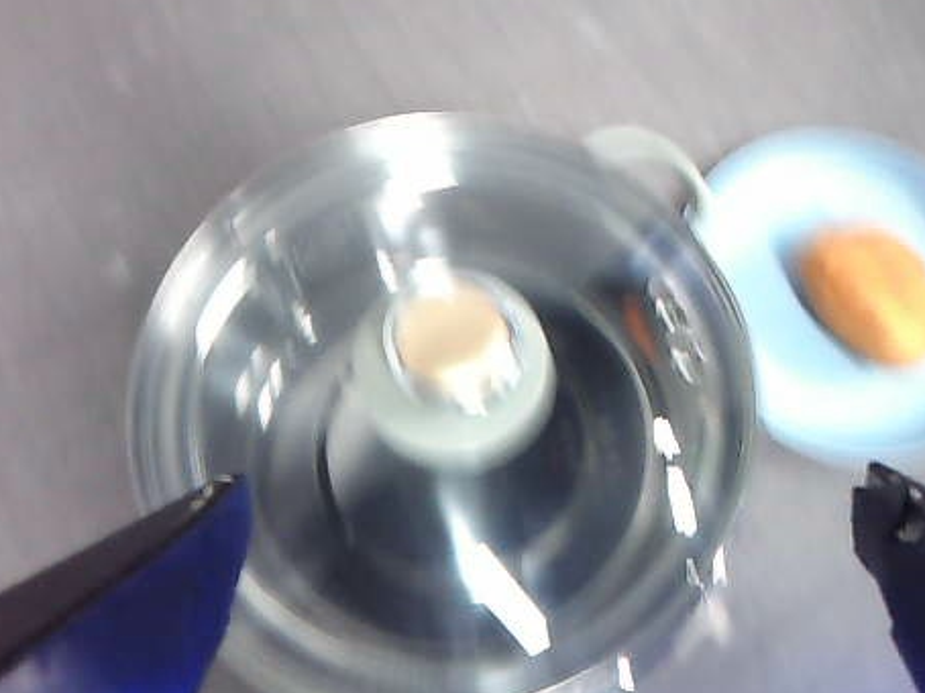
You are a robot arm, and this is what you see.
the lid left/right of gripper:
left
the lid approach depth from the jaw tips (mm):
170
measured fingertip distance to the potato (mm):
404
